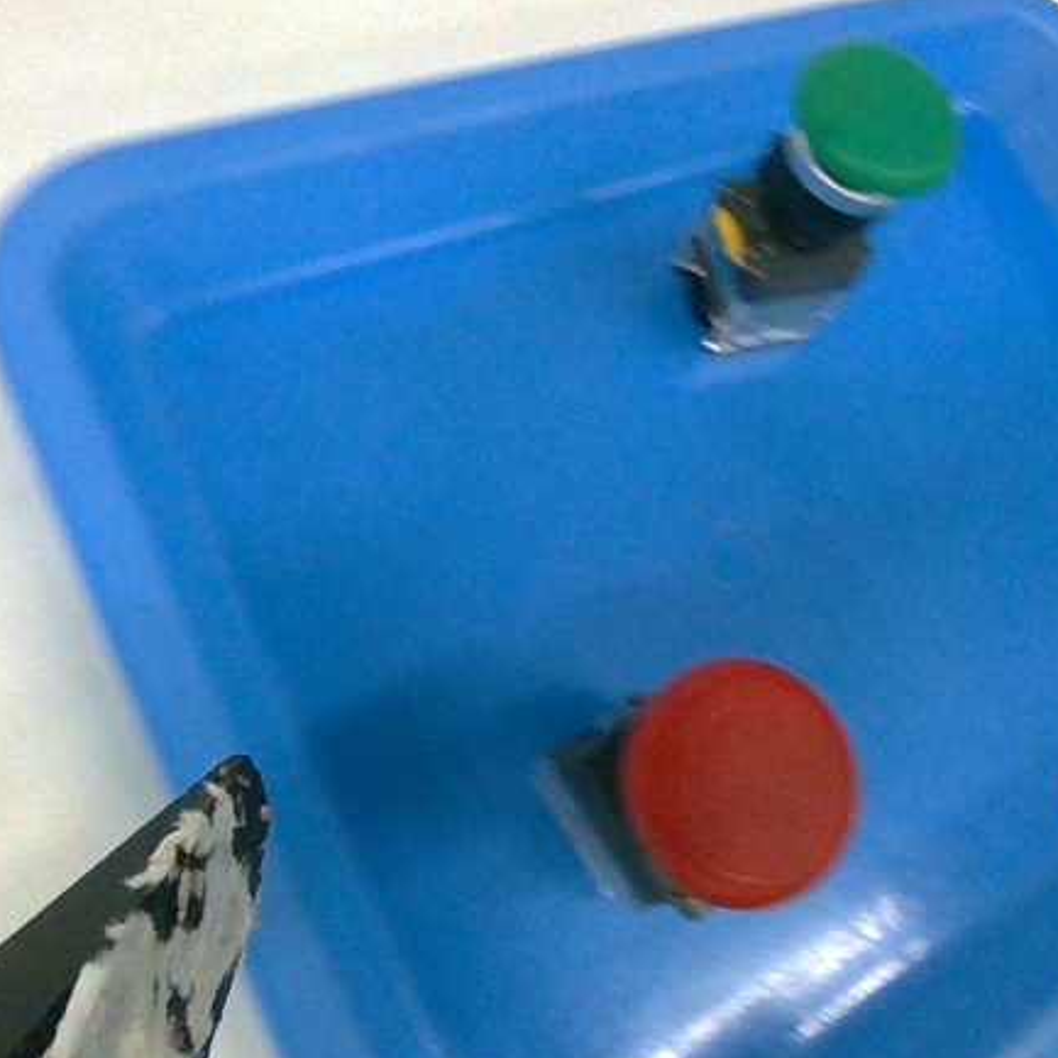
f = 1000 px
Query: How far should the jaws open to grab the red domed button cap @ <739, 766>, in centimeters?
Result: 3.7 cm
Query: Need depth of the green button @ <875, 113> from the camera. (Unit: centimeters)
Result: 20.5 cm
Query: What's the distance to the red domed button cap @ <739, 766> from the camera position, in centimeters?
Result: 15.4 cm
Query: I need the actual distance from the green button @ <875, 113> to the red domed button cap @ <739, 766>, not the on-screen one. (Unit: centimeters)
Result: 14.0 cm
